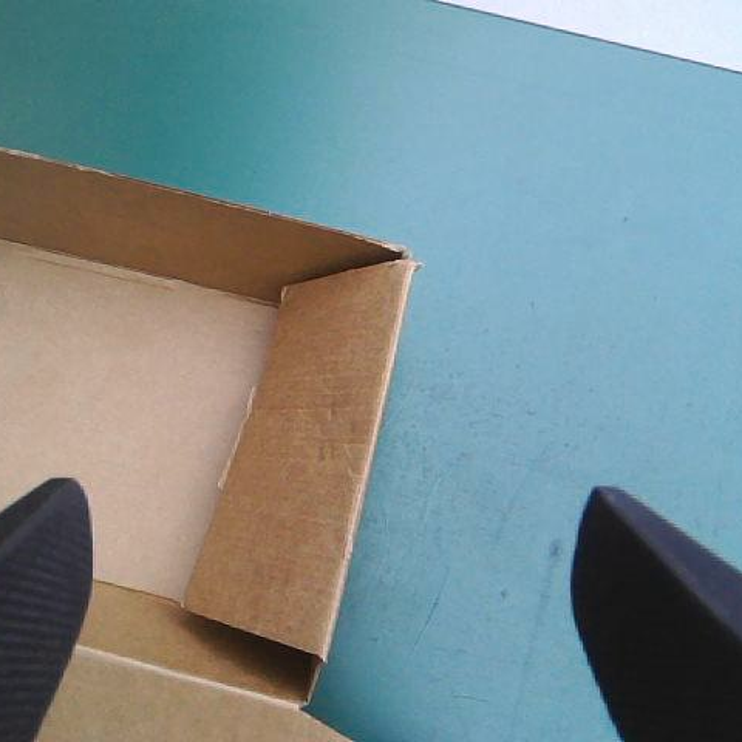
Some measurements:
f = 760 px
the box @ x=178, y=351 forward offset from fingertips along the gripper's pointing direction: 12 inches
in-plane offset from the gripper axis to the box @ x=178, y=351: left: 3 inches and down: 4 inches
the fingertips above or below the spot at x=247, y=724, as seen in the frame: above
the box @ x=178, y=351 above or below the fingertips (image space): above
